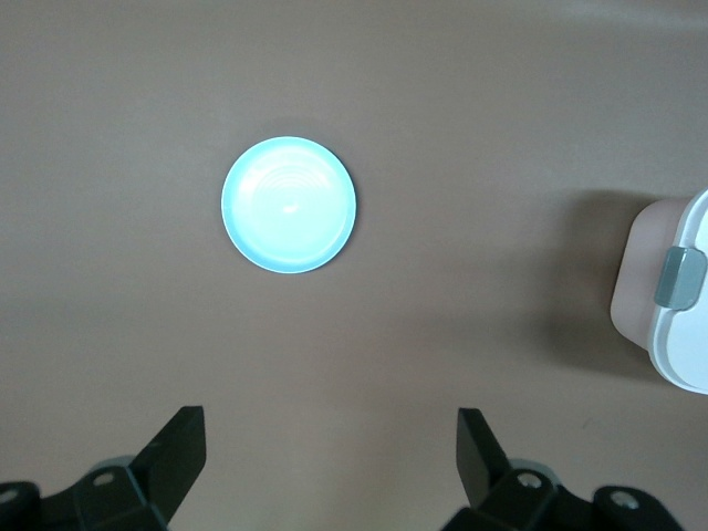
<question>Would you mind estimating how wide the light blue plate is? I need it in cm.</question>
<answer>About 18.5 cm.</answer>
